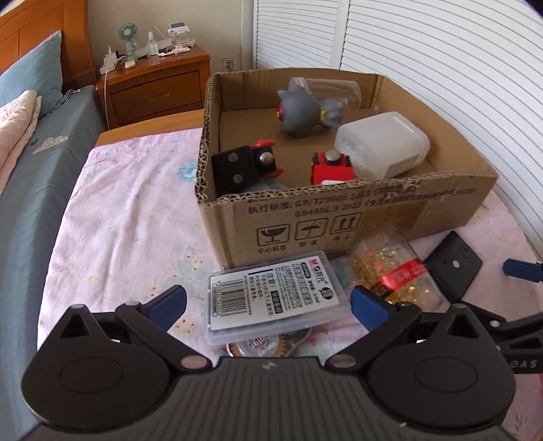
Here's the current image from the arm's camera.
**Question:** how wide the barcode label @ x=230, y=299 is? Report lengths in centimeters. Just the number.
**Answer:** 2.1

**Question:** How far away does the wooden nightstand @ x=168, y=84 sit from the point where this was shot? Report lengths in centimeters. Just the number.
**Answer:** 83.6

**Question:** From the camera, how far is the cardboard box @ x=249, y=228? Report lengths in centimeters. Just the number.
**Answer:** 14.4

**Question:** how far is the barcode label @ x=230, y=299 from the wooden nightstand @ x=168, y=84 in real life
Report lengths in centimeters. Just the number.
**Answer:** 99.1

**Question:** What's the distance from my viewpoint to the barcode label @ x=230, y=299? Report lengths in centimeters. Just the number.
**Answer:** 15.3

